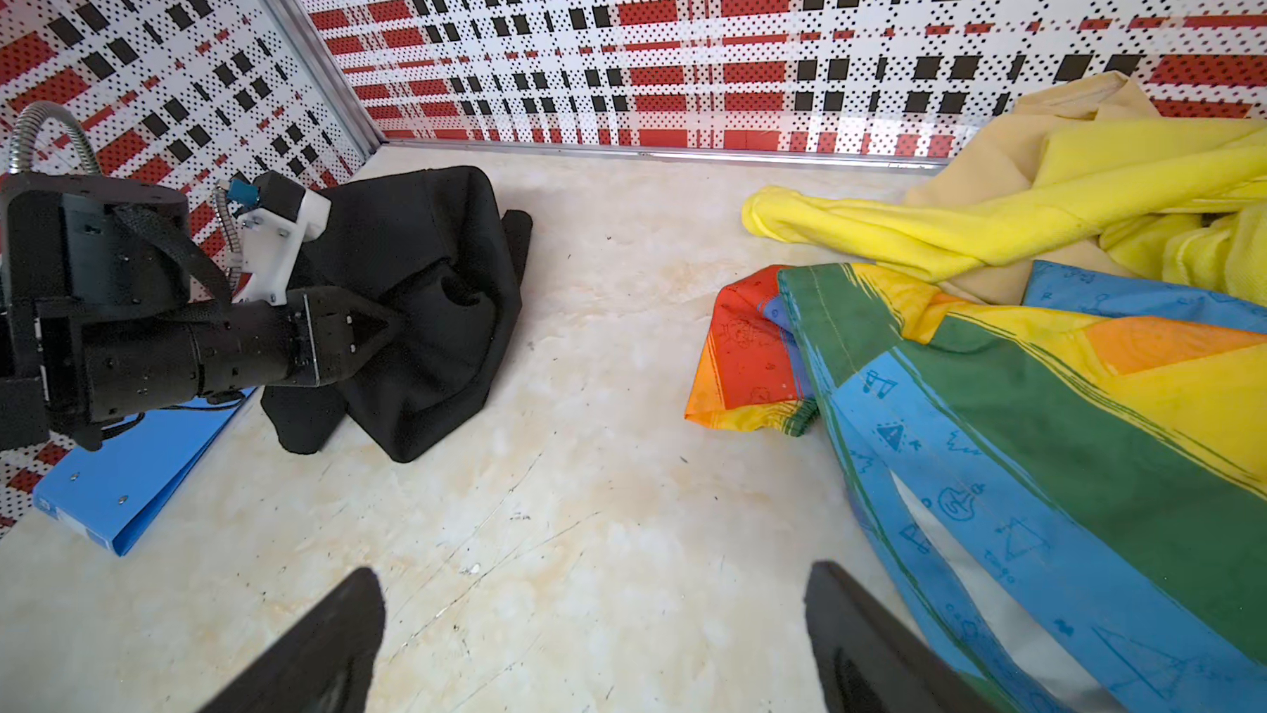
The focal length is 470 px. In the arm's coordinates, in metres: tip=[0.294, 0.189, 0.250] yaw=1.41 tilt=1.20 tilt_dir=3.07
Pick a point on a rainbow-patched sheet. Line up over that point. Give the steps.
Rainbow-patched sheet: at (1053, 452)
Spot straight below the gripper: (686, 710)
Gap right in the image ≈ 0.193 m
Gap up in the image ≈ 0.082 m
Image right, in the arm's axes = (cos(yaw), sin(yaw)) = (cos(1.41), sin(1.41)) = (0.160, 0.987)
Image up, in the arm's axes = (-sin(yaw), cos(yaw)) = (-0.987, 0.160)
Move = gap right · image right + gap up · image up = 0.193 · (0.160, 0.987) + 0.082 · (-0.987, 0.160) = (-0.050, 0.204) m
Goal = tip + move = (0.294, 0.189) + (-0.050, 0.204) = (0.244, 0.393) m
Length of the move = √((-0.050)² + 0.204²) = 0.210 m
Lined up already (within 0.02 m)? 0.210 ≥ 0.02, so no
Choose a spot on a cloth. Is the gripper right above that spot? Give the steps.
Cloth: at (1058, 182)
Spot straight below the gripper: (686, 710)
Gap right in the image ≈ 0.309 m
Gap up in the image ≈ 0.272 m
Image right, in the arm's axes = (cos(yaw), sin(yaw)) = (cos(1.41), sin(1.41)) = (0.160, 0.987)
Image up, in the arm's axes = (-sin(yaw), cos(yaw)) = (-0.987, 0.160)
Move = gap right · image right + gap up · image up = 0.309 · (0.160, 0.987) + 0.272 · (-0.987, 0.160) = (-0.219, 0.349) m
Goal = tip + move = (0.294, 0.189) + (-0.219, 0.349) = (0.075, 0.538) m
Length of the move = √((-0.219)² + 0.349²) = 0.412 m
Lined up (within 0.02 m)? 0.412 ≥ 0.02, so no
